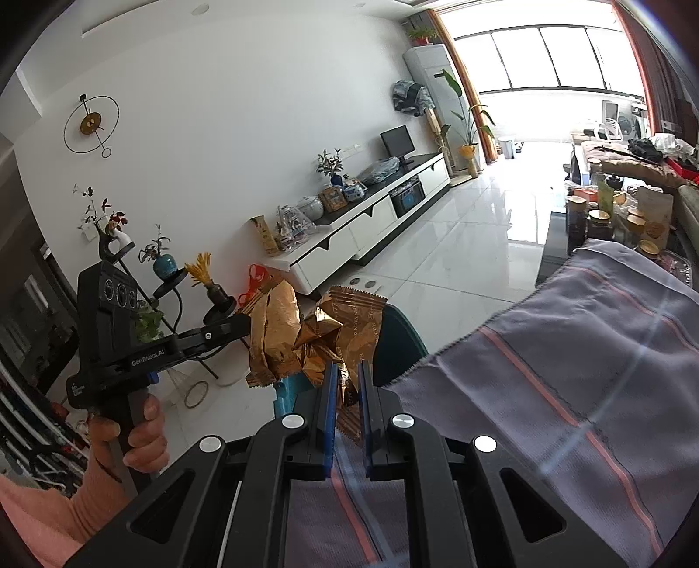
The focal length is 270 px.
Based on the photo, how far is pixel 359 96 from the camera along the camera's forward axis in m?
1.946

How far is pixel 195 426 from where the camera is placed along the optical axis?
125.9 centimetres

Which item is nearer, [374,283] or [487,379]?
[487,379]

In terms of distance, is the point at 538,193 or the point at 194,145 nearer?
the point at 194,145

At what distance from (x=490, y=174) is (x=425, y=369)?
3120mm

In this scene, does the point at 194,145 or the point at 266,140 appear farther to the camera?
the point at 266,140

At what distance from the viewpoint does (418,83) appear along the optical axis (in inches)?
88.50

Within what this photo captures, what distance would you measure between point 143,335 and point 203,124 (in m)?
1.321

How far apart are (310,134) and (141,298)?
5.367 feet

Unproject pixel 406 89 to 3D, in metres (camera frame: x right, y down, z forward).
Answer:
(0.641, -2.227, 2.135)

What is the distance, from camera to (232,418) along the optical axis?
1.225 metres

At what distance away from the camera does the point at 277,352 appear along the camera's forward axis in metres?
0.187

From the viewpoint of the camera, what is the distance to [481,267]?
1.401 meters

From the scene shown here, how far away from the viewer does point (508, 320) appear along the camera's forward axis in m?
0.201

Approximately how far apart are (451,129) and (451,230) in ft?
5.104

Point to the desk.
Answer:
(589, 350)

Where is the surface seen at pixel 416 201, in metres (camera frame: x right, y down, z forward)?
(0.596, -0.843, 2.116)

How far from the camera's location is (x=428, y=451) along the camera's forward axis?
6.2 centimetres
